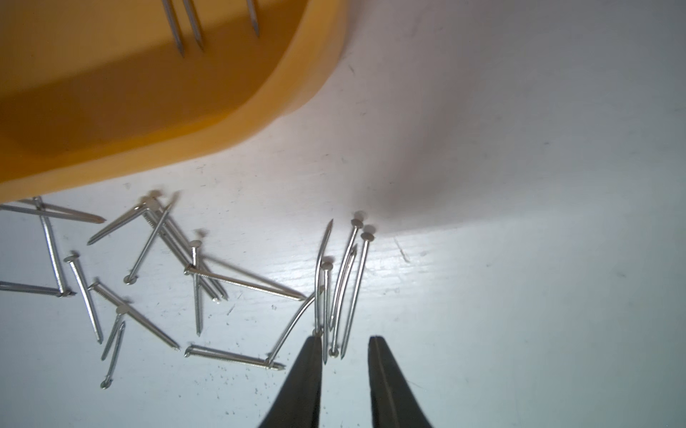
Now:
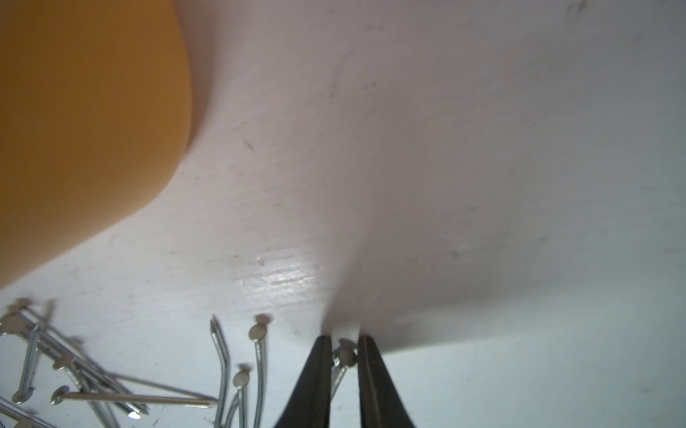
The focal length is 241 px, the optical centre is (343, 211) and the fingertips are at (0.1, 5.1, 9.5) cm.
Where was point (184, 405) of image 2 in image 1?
[259, 292]
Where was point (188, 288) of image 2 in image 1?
[286, 182]
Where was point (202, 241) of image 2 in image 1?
[305, 143]
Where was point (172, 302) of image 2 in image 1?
[270, 193]
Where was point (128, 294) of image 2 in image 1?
[238, 187]
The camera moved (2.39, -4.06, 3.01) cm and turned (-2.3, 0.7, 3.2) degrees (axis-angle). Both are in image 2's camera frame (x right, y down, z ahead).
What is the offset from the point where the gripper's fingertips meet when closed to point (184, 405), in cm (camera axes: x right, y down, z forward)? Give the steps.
Same point in image 1: (259, 292)
Lens distortion: small
Corrected for the turn = (259, 292) rotated by (2.3, -0.7, -3.2) degrees = (261, 286)
Shift in y = 286 - 405 = -119 px
Pixels from centre = 286 - 211 = 75 px
Depth = (focal length · move down - pixels from centre · move ahead) / shift = (241 · (-4.06) - 75 · 3.01) / (-119) = (-978.46 - 225.75) / (-119) = -1204.21 / (-119) = 10.1 cm
Right of the camera ≈ -6.7 cm
Down from the camera ≈ 7.6 cm
Offset = (right, down, depth) - fingertips = (-6.7, 7.6, 10.1) - (0.1, 5.1, 9.5) = (-6.8, 2.5, 0.6) cm
Between the fingers? no
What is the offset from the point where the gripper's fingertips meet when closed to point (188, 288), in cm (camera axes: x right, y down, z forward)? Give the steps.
Same point in image 1: (286, 182)
Lens distortion: small
Corrected for the turn = (286, 182) rotated by (2.3, -0.7, -3.2) degrees = (281, 175)
Shift in y = 175 - 288 = -113 px
Pixels from centre = 175 - 211 = -36 px
Depth = (focal length · move down - pixels from centre · move ahead) / shift = (241 · (-4.06) - (-36) · 3.01) / (-113) = (-978.46 - (-108.36)) / (-113) = -870.1 / (-113) = 7.7 cm
Right of the camera ≈ -5.0 cm
Down from the camera ≈ 2.3 cm
Offset = (right, down, depth) - fingertips = (-5.0, 2.3, 7.7) - (0.1, 5.1, 9.5) = (-5.1, -2.8, -1.8) cm
Between the fingers? no
